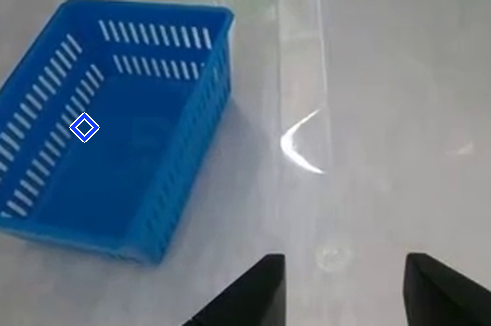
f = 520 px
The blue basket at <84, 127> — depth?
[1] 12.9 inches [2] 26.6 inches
1
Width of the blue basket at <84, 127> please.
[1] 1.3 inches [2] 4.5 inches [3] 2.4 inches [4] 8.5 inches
2
